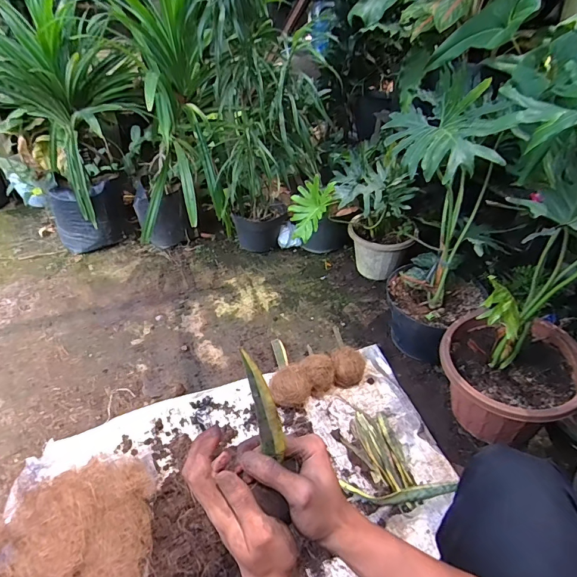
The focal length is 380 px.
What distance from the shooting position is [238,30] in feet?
3.36

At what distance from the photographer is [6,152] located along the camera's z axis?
160.8 centimetres

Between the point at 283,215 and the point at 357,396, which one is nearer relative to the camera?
the point at 357,396

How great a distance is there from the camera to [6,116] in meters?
1.60

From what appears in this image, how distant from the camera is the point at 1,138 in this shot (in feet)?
5.24

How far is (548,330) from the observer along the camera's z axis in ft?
2.92

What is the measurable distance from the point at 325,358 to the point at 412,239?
20.08 inches

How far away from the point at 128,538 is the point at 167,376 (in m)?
0.41

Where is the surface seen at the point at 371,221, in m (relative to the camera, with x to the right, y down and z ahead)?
(0.291, -0.234, 1.326)

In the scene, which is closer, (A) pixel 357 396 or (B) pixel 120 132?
(A) pixel 357 396

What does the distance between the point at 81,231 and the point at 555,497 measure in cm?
154.5

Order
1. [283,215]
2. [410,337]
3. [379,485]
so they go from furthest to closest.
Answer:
[283,215] > [410,337] > [379,485]

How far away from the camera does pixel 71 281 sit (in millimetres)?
1364

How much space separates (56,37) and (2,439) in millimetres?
1169

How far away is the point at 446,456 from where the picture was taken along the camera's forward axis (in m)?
0.92

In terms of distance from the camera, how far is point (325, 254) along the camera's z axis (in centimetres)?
155.1

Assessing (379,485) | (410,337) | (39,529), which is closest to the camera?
(39,529)

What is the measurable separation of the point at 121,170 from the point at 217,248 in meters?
0.56

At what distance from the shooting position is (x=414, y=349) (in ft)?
3.61

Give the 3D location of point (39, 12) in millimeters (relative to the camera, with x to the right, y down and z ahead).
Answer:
(-743, -821, 1130)

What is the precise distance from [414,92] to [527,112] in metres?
0.47

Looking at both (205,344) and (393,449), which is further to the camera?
(205,344)

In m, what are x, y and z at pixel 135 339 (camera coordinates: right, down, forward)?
(-0.470, 0.157, 1.168)
